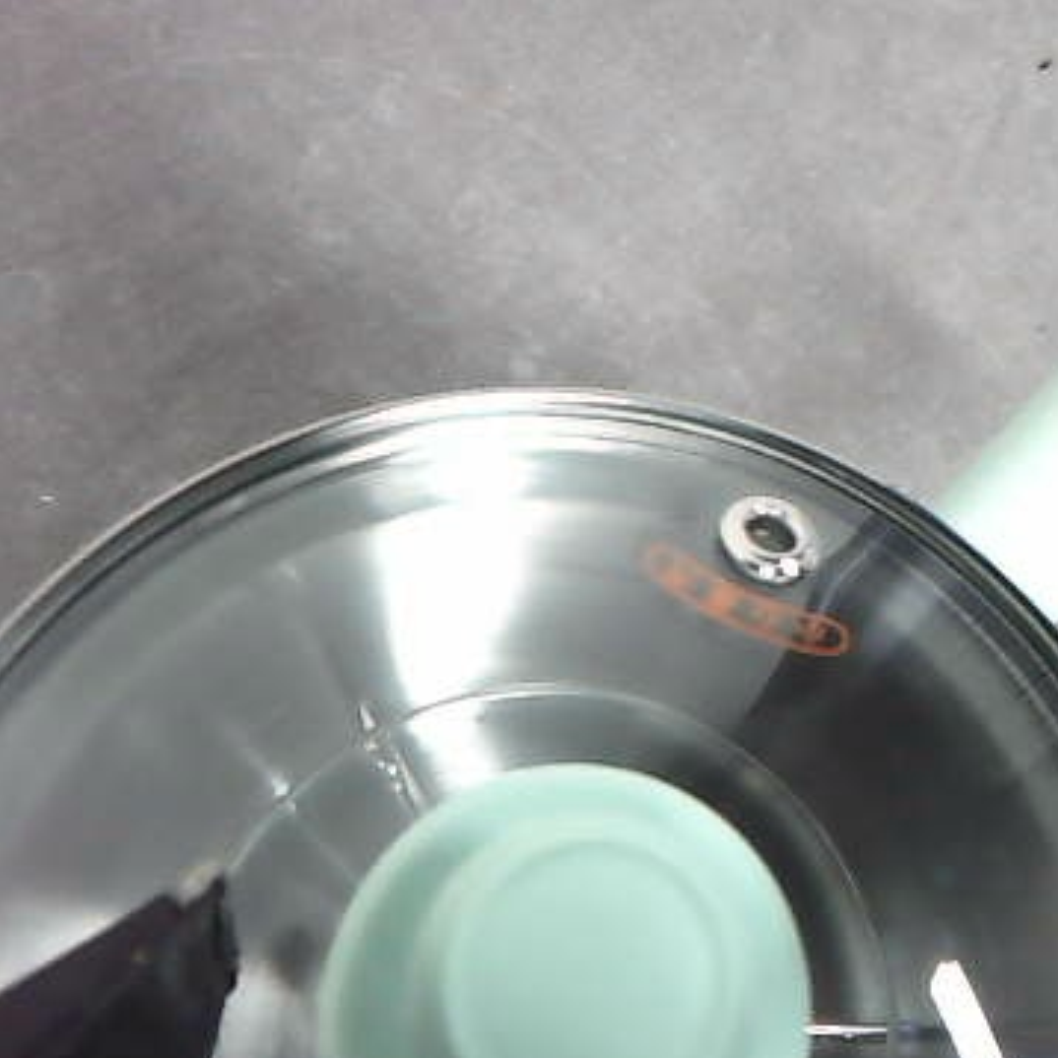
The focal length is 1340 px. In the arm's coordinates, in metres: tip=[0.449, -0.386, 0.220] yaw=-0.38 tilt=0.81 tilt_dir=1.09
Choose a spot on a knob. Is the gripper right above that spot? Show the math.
Knob: pixel (565, 1012)
Where the gripper would land: (680, 912)
Gap right in the image ≈ -0.011 m
Gap up in the image ≈ -0.009 m
Image right, in the arm's axes = (cos(yaw), sin(yaw)) = (cos(-0.38), sin(-0.38)) = (0.929, -0.371)
Image up, in the arm's axes = (-sin(yaw), cos(yaw)) = (0.371, 0.929)
Move = gap right × image right + gap up × image up = -0.011 × (0.929, -0.371) + (-0.009) × (0.371, 0.929) = (-0.014, -0.004) m
Target = tip + move = (0.449, -0.386) + (-0.014, -0.004) = (0.435, -0.390) m
Distance to move = √((-0.014)² + (-0.004)²) = 0.015 m
Lined up (within 0.02 m)? 0.015 < 0.02, so yes
